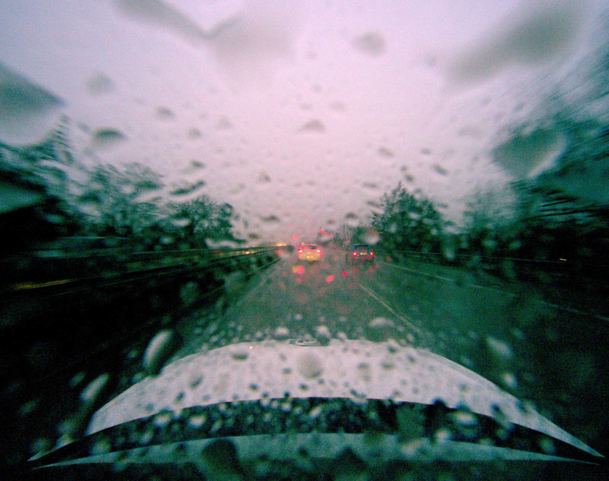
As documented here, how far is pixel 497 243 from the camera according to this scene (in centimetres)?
1929

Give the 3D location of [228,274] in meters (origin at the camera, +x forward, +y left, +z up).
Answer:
(11.60, 3.45, -1.52)

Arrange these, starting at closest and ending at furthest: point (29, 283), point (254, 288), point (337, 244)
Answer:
point (29, 283)
point (254, 288)
point (337, 244)

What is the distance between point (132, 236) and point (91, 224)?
4.88 m

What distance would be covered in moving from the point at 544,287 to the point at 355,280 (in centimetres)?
1008

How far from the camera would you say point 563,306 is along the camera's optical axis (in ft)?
19.2

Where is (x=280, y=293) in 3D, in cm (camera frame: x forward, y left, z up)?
(749, 70, -155)

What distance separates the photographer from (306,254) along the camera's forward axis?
59.9 ft

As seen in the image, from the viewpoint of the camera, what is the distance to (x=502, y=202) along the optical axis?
18.5 meters

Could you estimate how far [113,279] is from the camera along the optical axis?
575 centimetres

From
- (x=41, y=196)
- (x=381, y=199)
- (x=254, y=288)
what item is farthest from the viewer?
(x=381, y=199)

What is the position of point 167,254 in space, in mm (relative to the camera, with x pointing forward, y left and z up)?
(7029, 3771, -390)

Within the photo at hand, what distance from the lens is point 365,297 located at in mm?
7070

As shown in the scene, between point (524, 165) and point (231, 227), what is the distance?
52.2 feet

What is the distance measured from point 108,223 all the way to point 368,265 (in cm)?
2566

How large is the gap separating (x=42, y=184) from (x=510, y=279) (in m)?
28.6

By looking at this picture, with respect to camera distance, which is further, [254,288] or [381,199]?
[381,199]

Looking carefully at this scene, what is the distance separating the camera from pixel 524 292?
24.8ft

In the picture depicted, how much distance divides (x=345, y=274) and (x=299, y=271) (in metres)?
3.29

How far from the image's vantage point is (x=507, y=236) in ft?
63.4

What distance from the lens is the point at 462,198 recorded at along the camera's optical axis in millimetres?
24343

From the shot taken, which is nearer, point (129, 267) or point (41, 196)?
point (129, 267)

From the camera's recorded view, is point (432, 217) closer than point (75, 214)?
No
